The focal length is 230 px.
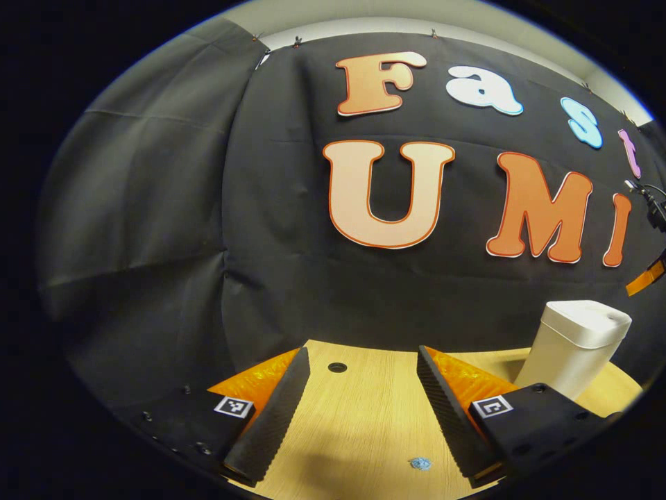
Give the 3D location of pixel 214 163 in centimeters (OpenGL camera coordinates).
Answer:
(-36.6, 29.1, -55.6)

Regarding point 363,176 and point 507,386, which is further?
point 363,176

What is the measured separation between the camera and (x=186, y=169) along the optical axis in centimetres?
48.6

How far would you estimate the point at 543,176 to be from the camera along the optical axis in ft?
1.13

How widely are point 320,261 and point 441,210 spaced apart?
1.316ft

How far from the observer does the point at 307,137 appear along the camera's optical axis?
68.9 cm

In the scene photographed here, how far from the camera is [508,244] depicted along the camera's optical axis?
0.46m

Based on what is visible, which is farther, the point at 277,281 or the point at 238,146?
the point at 277,281

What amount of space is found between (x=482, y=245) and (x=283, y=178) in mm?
636

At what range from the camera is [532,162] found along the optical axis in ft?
1.15

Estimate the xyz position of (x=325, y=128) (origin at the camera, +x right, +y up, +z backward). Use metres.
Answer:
(-0.035, 0.427, -0.596)

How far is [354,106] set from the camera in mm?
539

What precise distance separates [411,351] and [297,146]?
0.89 m

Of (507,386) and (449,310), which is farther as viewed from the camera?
(449,310)

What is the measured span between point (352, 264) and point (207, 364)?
60.0 cm

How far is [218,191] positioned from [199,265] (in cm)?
25.1

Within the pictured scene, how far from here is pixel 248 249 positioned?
63.9cm

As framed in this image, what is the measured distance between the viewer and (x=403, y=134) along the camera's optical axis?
1.670ft

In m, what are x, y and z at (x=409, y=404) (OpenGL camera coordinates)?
(0.173, -0.434, -0.399)

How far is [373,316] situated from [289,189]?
21.19 inches

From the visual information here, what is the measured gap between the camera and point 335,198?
637 mm

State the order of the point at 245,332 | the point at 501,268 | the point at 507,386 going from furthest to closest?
the point at 245,332
the point at 501,268
the point at 507,386

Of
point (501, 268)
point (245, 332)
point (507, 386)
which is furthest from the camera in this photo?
point (245, 332)
